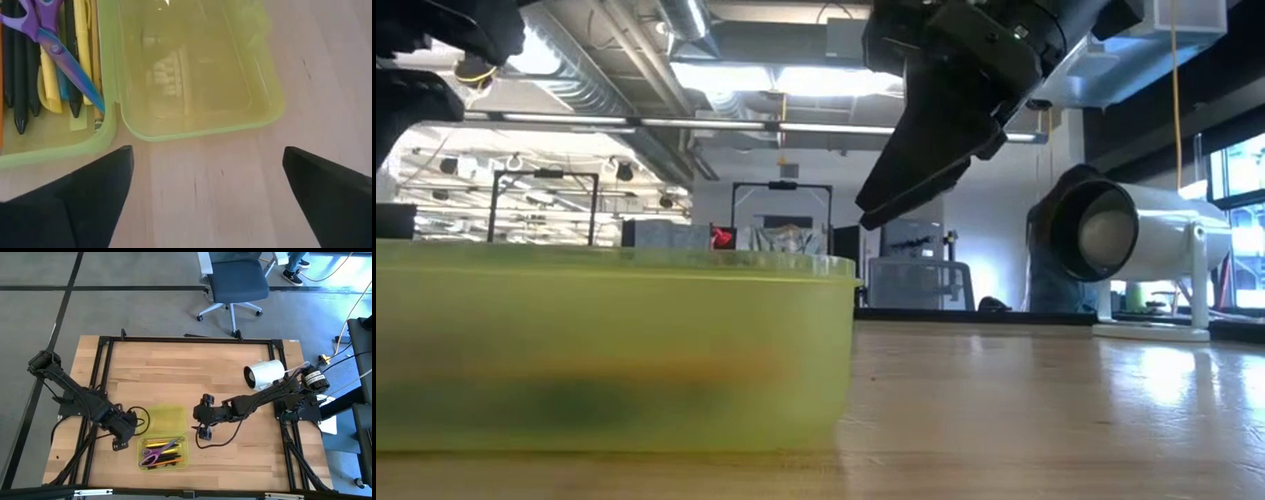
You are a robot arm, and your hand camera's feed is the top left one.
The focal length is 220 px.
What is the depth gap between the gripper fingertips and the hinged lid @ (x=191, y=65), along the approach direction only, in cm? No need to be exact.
13 cm or so.
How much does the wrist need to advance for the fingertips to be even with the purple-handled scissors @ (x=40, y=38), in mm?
About 125 mm along the axis.
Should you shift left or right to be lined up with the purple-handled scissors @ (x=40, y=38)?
The answer is left.
